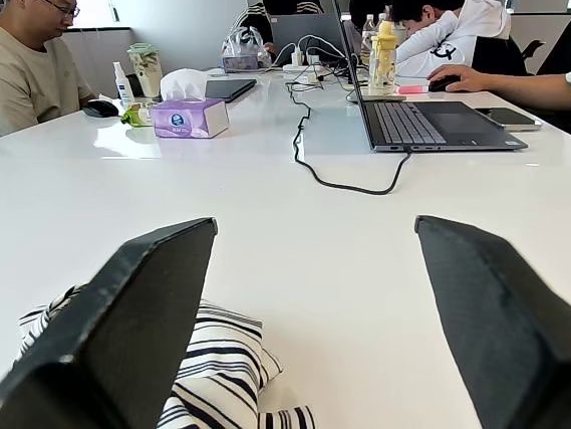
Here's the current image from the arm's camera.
Query: how wide is the tissue box at pixel column 177, row 118, more than 10 cm?
Result: No
